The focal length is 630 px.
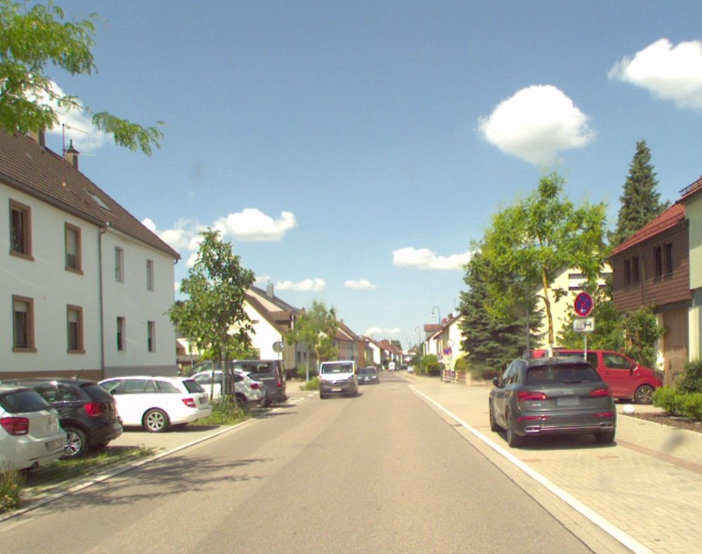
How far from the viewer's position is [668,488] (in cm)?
699

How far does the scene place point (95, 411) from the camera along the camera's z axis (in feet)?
37.7

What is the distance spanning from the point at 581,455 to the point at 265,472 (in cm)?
502

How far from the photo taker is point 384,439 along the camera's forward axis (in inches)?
511

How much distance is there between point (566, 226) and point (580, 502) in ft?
33.4

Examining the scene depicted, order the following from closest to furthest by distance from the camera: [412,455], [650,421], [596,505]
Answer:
[596,505] < [412,455] < [650,421]

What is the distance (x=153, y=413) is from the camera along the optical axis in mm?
16230

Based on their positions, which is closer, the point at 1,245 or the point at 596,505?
the point at 596,505

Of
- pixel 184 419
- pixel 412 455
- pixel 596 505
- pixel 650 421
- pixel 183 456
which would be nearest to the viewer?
pixel 596 505

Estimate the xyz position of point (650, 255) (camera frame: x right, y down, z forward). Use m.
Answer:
(11.78, -0.79, 24.56)

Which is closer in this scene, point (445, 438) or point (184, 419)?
point (445, 438)

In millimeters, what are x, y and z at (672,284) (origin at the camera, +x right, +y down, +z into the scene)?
(11666, 297, 22481)

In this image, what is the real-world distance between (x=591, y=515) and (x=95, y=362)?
23758 mm

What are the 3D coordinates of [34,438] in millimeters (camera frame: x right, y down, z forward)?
(-4363, 2227, 8803)

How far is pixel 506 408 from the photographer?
11.8m

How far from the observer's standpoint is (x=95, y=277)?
2665 centimetres

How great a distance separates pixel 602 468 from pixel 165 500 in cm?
585

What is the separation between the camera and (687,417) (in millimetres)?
15071

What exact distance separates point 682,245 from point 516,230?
30.0ft

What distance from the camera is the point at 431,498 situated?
692 cm

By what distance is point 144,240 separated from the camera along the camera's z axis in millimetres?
31320

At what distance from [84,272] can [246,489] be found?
20.3 metres

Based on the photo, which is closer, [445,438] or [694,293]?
[445,438]
